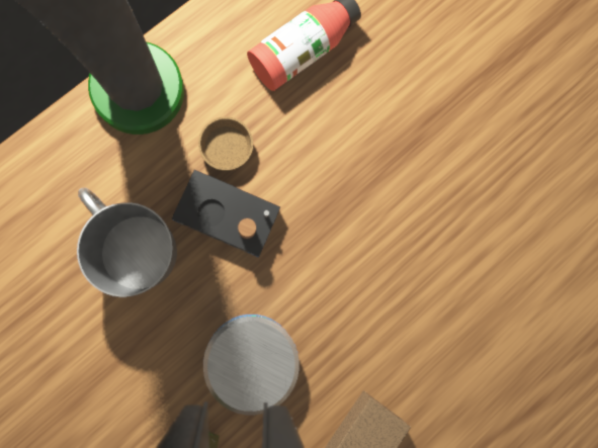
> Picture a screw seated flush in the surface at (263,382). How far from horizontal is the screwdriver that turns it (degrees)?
90°
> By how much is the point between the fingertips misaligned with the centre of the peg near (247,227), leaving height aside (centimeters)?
8.6 cm
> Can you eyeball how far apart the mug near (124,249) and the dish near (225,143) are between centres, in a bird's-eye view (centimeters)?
13.2 cm
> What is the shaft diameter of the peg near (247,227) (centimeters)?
1.6 cm
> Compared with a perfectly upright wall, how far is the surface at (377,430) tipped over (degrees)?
90°
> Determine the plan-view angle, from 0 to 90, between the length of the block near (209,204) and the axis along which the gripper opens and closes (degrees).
23°
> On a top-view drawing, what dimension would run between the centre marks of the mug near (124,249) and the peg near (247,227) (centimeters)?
10.3 cm
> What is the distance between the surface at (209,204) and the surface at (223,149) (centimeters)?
6.0 cm
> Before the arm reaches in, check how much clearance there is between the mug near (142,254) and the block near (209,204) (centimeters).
0.8 cm
